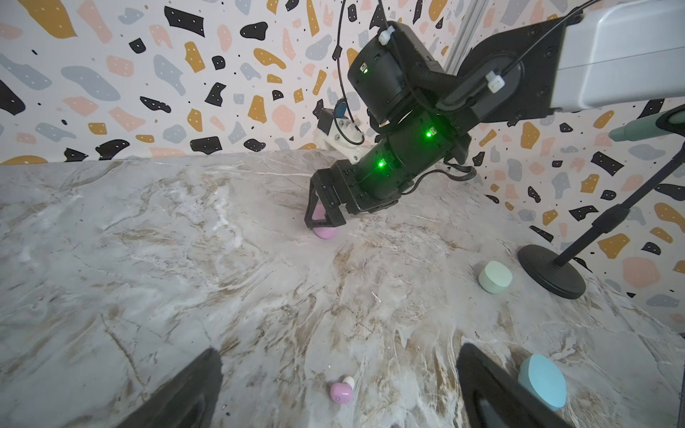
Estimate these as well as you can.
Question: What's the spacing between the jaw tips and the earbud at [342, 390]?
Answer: I estimate 171 millimeters.

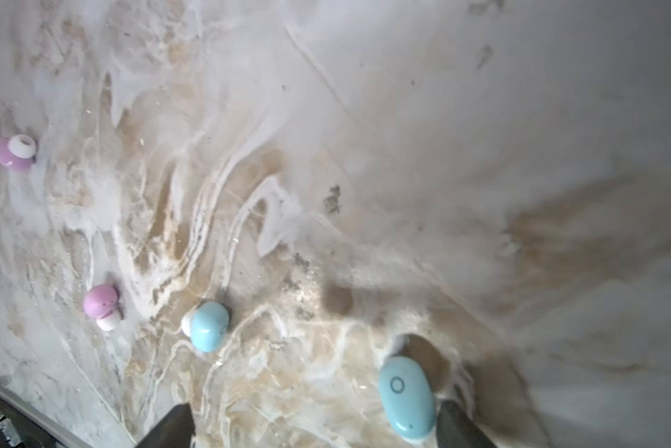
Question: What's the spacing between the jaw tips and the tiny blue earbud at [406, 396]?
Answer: I estimate 30 millimeters.

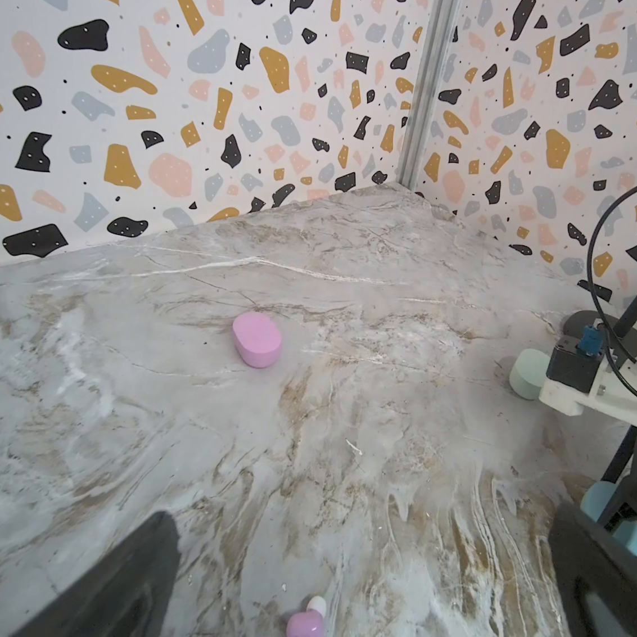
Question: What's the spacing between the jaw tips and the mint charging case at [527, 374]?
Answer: I estimate 352 millimeters.

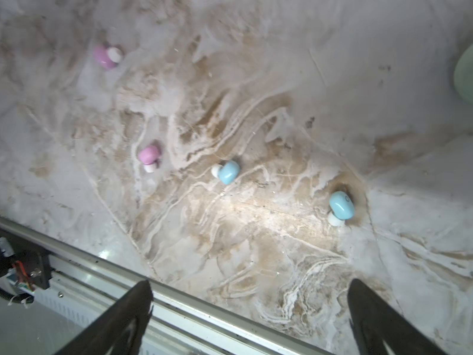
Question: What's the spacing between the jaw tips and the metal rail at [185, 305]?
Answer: I estimate 198 millimeters.

